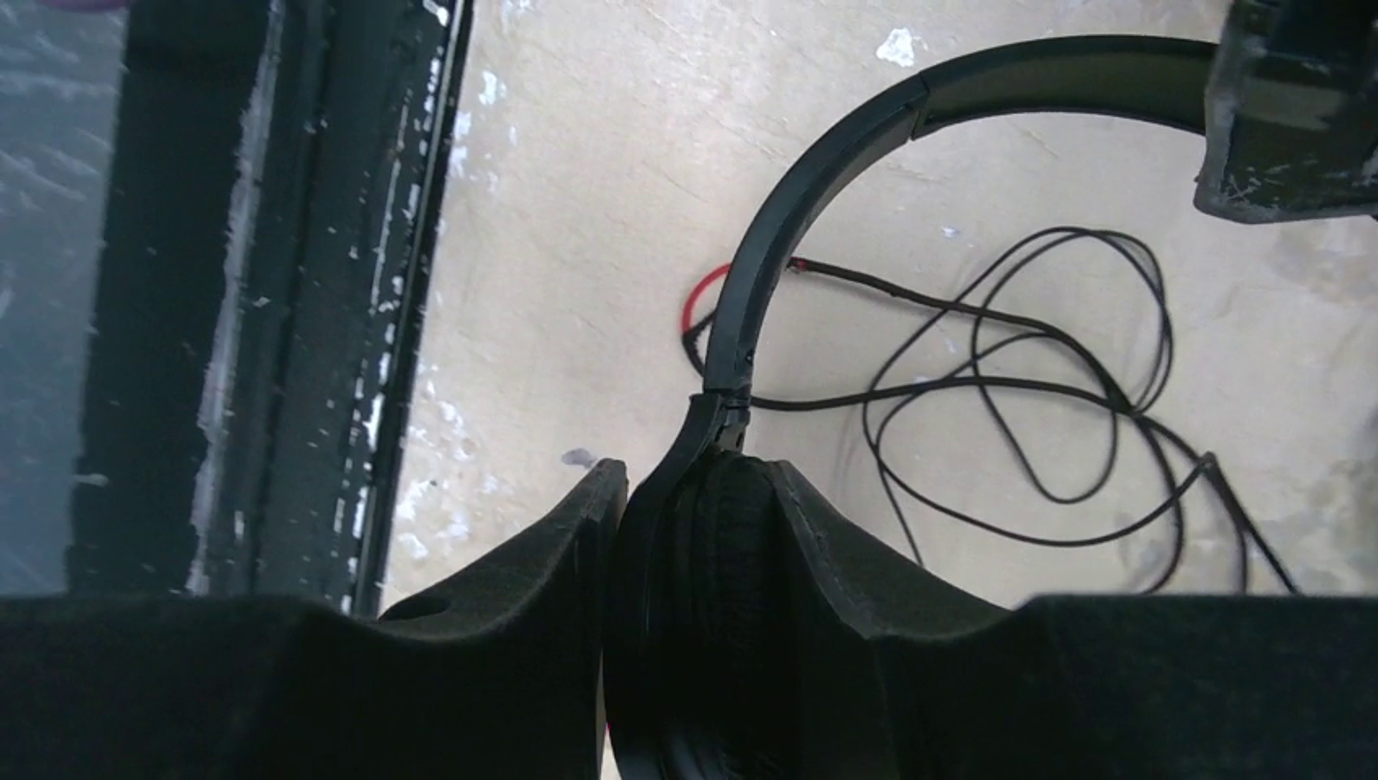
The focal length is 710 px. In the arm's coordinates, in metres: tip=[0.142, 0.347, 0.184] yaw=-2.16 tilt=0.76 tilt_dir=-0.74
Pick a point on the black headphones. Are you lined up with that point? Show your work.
Black headphones: pixel (691, 572)
Going straight down, the gripper lands at: (694, 473)
Offset right in the picture ≈ -0.004 m
Offset up in the picture ≈ -0.010 m
Picture right, in the arm's axes = (cos(yaw), sin(yaw)) = (cos(-2.16), sin(-2.16)) = (-0.556, -0.831)
Picture up, in the arm's axes = (-sin(yaw), cos(yaw)) = (0.831, -0.556)
Move = offset right × picture right + offset up × picture up = -0.004 × (-0.556, -0.831) + (-0.010) × (0.831, -0.556) = (-0.006, 0.009) m
Target = tip + move = (0.142, 0.347) + (-0.006, 0.009) = (0.136, 0.356) m
Length of the move = √((-0.006)² + 0.009²) = 0.011 m
Lined up (within 0.02 m)? 0.011 < 0.02, so yes
